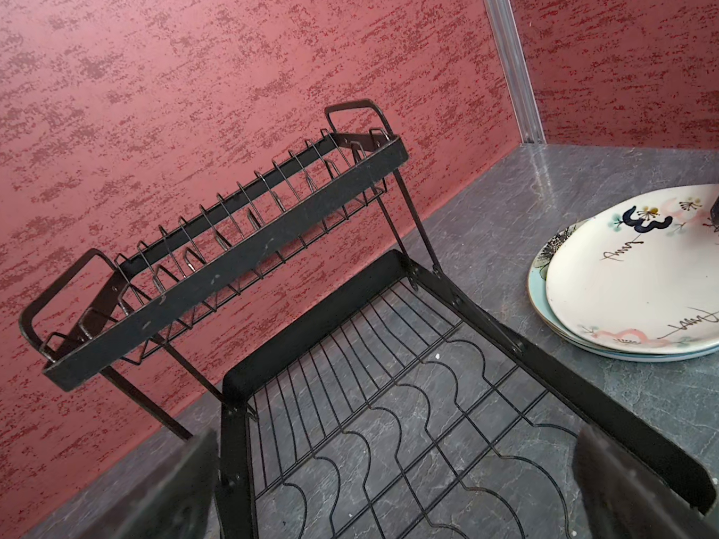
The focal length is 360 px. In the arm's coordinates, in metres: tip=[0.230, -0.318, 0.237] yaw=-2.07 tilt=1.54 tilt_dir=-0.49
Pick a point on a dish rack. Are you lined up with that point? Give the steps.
Dish rack: at (387, 370)
Where the gripper would land if lowered straight down: below the image
Offset right in the image ≈ -0.097 m
Offset up in the image ≈ 0.243 m
Image right, in the arm's axes = (cos(yaw), sin(yaw)) = (cos(-2.07), sin(-2.07)) = (-0.479, -0.878)
Image up, in the arm's axes = (-sin(yaw), cos(yaw)) = (0.878, -0.479)
Move = offset right × image right + offset up × image up = -0.097 × (-0.479, -0.878) + 0.243 × (0.878, -0.479) = (0.260, -0.031) m
New position = tip + move = (0.230, -0.318) + (0.260, -0.031) = (0.490, -0.349) m
Distance to move = √(0.260² + (-0.031)²) = 0.262 m
Lined up (within 0.02 m)? 0.262 ≥ 0.02, so no
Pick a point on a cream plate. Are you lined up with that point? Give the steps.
Cream plate: at (679, 282)
Where the gripper would land if lowered straight down: below the image
Offset right in the image ≈ 0.208 m
Offset up in the image ≈ 0.220 m
Image right, in the arm's axes = (cos(yaw), sin(yaw)) = (cos(-2.07), sin(-2.07)) = (-0.479, -0.878)
Image up, in the arm's axes = (-sin(yaw), cos(yaw)) = (0.878, -0.479)
Move = offset right × image right + offset up × image up = 0.208 × (-0.479, -0.878) + 0.220 × (0.878, -0.479) = (0.094, -0.288) m
New position = tip + move = (0.230, -0.318) + (0.094, -0.288) = (0.324, -0.606) m
Distance to move = √(0.094² + (-0.288)²) = 0.303 m
Lined up (within 0.02 m)? 0.303 ≥ 0.02, so no
